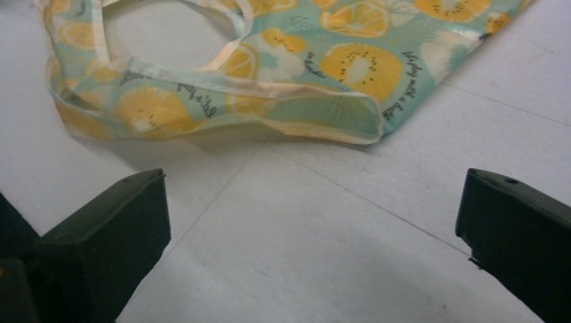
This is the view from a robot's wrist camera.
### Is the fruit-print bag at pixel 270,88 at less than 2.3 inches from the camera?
No.

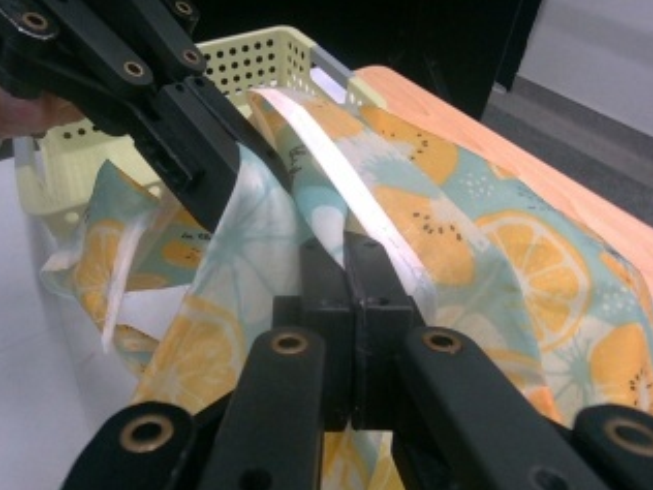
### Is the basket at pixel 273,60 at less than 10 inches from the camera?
No.

